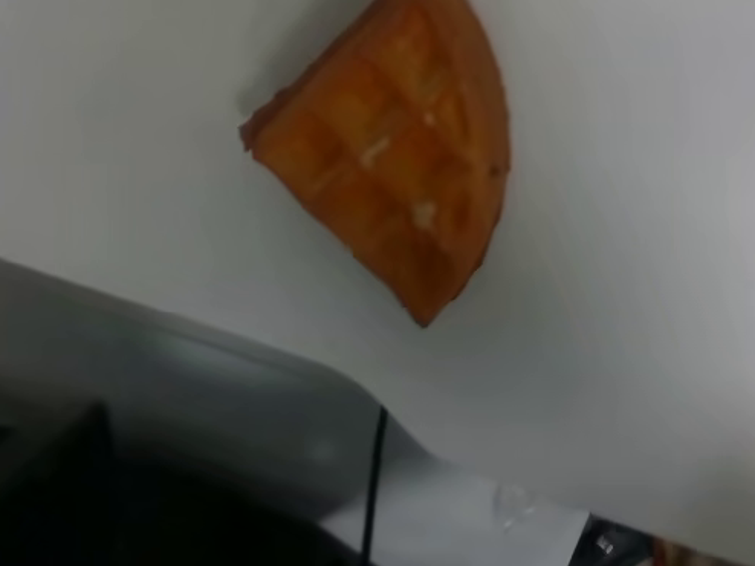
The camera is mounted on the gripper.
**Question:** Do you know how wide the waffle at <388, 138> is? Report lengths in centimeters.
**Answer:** 6.9

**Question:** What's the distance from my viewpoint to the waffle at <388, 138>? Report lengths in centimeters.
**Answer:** 25.9

